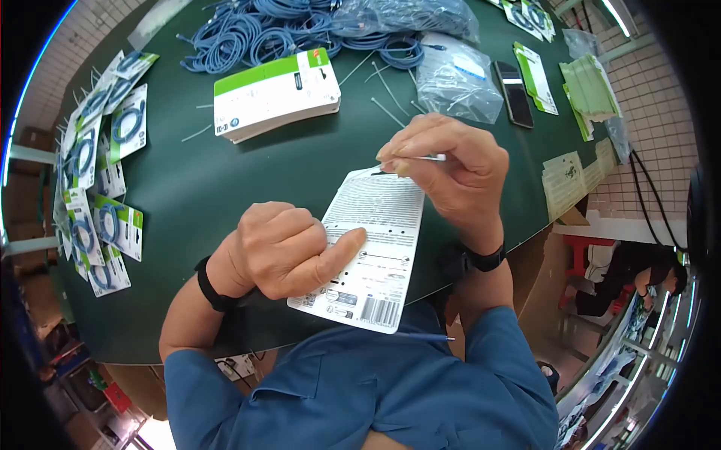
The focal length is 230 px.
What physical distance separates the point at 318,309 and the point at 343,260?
0.044m

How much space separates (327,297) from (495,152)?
169 millimetres

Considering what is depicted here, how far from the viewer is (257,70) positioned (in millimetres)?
269

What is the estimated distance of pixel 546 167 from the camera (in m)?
0.365

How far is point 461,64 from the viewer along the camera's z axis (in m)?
0.294

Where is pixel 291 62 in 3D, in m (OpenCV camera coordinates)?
(-0.091, -0.237, 0.274)

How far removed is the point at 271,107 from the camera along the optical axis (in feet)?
0.896

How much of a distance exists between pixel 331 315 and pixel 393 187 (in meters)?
0.137

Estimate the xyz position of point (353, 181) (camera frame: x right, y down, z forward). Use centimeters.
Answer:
(0.1, -4.7, 26.3)

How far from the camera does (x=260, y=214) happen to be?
0.181 meters

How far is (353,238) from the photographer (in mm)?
185

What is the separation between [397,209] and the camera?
20.7cm

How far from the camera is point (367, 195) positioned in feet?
0.761

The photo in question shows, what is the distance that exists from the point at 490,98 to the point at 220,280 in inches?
18.18

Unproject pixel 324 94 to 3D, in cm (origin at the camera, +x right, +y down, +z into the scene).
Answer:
(-4.0, -17.3, 27.8)

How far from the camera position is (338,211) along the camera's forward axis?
232mm
